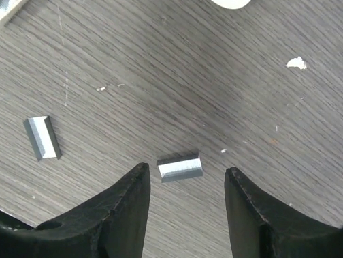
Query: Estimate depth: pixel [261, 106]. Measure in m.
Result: About 0.161 metres.
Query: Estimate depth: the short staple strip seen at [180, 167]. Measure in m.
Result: About 0.177 metres.
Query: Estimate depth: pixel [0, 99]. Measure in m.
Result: About 0.171 metres.
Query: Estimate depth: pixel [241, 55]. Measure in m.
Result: About 0.150 metres.
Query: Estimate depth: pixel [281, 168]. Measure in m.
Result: About 0.176 metres.
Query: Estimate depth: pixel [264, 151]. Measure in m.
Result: About 0.172 metres.
